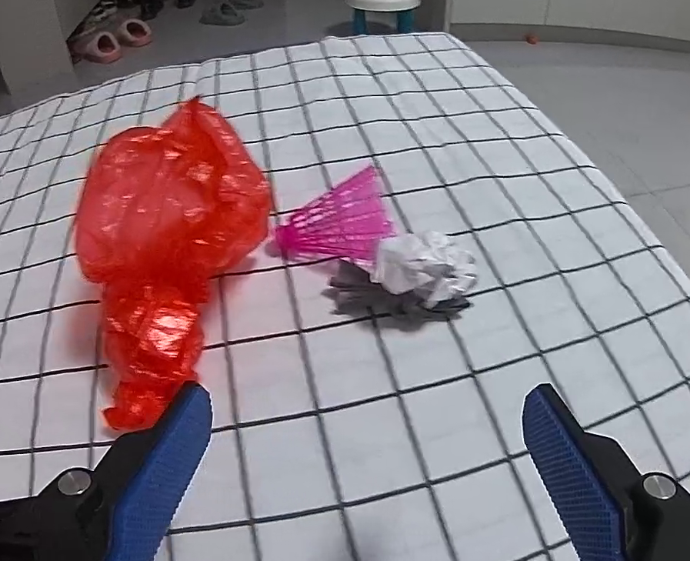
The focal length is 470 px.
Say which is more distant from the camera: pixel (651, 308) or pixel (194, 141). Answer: pixel (651, 308)
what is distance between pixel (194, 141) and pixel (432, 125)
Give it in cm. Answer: around 24.2cm
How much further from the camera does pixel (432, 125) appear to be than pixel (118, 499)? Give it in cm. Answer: around 30.1cm
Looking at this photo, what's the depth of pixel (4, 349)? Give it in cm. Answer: around 23.6cm
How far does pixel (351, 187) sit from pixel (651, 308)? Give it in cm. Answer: around 19.4cm
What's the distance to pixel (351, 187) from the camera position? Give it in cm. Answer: around 26.1cm
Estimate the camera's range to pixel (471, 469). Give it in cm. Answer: around 19.2cm
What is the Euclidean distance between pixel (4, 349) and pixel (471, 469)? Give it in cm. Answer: around 27.4cm
